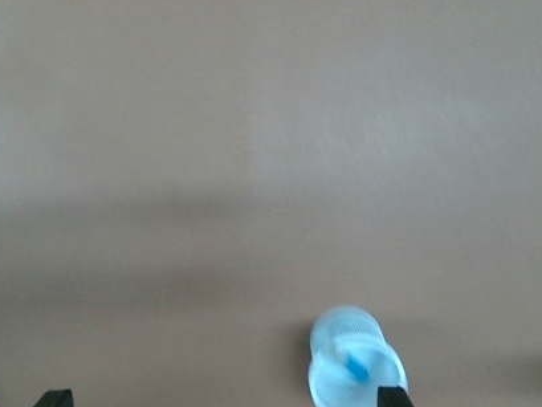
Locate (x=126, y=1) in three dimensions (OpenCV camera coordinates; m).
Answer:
(-0.156, -0.218, 0.551)

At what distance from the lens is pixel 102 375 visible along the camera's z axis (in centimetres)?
58.7

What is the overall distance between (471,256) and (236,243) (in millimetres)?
255

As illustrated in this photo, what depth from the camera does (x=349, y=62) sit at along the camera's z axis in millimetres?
546

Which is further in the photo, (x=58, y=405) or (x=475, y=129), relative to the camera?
(x=475, y=129)

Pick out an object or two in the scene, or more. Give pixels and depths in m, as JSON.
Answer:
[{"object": "blue cup", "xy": [326, 399], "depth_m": 0.507}, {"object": "blue marker", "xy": [355, 365], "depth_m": 0.557}]

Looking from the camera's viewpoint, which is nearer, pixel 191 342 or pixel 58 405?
pixel 58 405

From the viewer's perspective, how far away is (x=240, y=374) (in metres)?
0.580

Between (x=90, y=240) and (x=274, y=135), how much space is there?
0.782ft

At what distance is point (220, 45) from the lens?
550 mm

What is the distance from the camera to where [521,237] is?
55.4 cm

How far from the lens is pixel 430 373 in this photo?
570 mm

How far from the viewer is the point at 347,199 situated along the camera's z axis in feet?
1.832

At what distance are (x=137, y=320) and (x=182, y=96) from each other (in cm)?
25.7

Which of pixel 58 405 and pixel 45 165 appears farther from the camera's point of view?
pixel 45 165

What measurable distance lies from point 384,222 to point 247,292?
0.170 metres

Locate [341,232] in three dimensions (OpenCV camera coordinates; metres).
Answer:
(0.076, 0.032, 0.562)

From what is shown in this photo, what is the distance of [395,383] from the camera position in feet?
1.614
